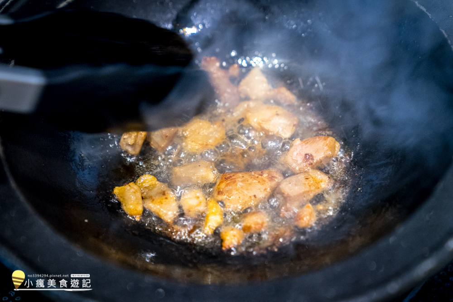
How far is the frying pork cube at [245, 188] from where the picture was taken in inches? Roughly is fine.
8 inches
